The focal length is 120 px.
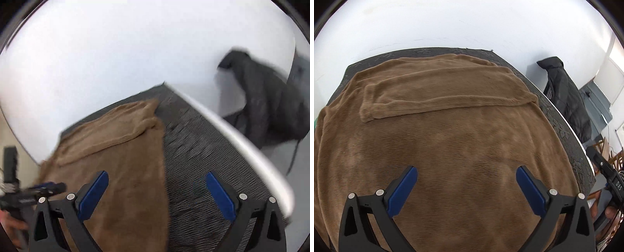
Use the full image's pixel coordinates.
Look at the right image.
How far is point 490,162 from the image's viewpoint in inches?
6.49

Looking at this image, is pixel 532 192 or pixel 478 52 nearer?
pixel 532 192

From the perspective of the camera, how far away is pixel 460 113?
0.208 metres

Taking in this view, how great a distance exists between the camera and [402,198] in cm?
7.0

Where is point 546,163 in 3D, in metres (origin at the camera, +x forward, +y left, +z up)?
(0.179, -0.143, -0.058)

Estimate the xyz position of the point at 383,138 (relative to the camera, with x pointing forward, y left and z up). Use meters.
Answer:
(0.152, 0.131, -0.010)

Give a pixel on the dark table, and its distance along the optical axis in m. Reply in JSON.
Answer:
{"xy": [564, 124], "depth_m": 0.274}

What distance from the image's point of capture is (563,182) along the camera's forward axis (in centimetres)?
16.2

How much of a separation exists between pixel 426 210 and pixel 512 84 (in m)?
0.330

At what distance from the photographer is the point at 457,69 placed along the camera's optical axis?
291 mm

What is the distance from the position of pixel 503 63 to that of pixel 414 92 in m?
0.440

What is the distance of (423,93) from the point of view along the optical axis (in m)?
0.214

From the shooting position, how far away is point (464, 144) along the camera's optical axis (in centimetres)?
17.5

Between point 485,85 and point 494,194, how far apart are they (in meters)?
0.231

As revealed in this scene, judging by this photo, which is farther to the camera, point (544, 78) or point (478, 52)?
point (544, 78)

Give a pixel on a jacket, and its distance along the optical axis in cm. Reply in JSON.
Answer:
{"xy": [568, 97], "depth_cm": 62.3}

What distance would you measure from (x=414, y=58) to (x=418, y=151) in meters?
0.330

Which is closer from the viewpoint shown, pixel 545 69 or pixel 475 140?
pixel 475 140

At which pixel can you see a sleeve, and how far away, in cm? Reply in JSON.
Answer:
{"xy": [445, 97], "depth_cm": 20.5}

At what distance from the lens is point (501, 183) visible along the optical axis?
14.9 centimetres
